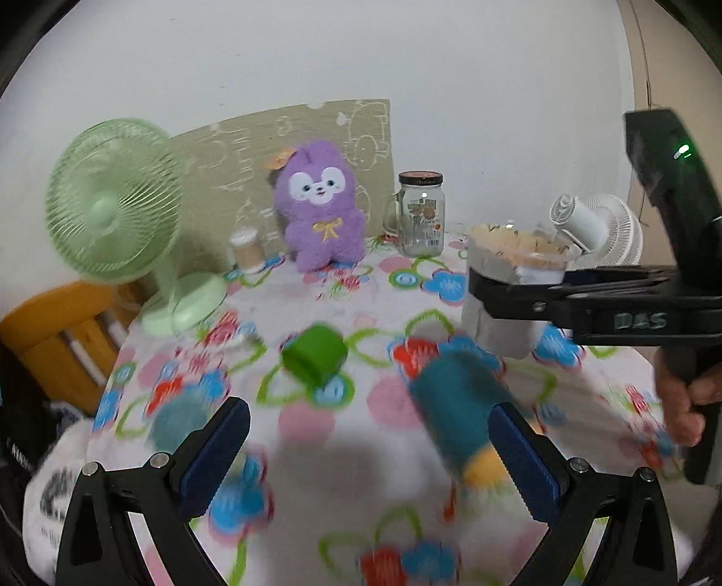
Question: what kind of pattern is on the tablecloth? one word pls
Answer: Floral

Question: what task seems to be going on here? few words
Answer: picking up or moving a container with a hand-held gripper

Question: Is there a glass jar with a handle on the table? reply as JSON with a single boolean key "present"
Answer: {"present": true}

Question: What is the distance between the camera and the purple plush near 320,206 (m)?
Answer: Around 0.433 m

